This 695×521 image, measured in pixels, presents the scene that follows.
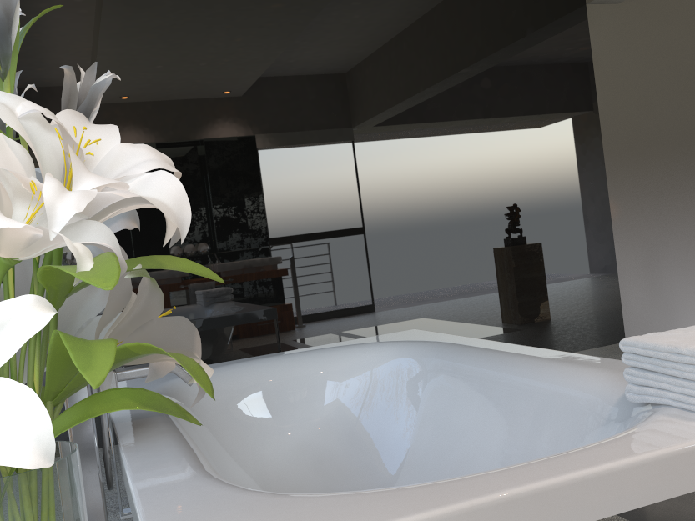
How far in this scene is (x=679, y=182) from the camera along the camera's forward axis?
208 inches

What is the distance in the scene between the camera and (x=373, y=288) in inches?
175

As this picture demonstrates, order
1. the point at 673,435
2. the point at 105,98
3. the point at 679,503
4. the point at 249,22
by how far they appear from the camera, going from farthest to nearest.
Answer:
the point at 249,22 → the point at 105,98 → the point at 679,503 → the point at 673,435

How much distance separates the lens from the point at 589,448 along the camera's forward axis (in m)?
1.31

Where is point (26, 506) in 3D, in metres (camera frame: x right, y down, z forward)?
(-0.31, 0.23, 0.70)

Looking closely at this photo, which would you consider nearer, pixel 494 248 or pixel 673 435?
pixel 673 435

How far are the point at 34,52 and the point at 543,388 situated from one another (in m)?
3.13

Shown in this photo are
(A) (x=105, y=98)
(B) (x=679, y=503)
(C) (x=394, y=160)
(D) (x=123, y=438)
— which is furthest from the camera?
(C) (x=394, y=160)

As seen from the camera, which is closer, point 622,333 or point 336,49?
point 336,49

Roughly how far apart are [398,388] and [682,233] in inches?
133

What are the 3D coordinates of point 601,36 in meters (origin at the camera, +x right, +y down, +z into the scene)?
(1.73, -1.53, 5.08)

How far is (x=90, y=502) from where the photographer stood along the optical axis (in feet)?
5.59

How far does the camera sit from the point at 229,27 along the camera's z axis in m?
4.18

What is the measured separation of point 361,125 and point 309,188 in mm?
512

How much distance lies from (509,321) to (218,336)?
1.88m

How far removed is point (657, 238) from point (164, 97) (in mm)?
3455

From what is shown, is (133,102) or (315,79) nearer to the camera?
(133,102)

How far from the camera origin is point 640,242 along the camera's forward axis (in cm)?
516

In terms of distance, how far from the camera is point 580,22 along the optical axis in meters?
5.02

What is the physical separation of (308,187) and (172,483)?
3.04 meters

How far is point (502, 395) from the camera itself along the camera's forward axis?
7.37 ft

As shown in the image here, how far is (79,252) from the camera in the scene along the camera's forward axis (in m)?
0.63

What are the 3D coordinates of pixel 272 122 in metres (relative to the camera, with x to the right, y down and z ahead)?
(-0.43, -0.79, 4.26)
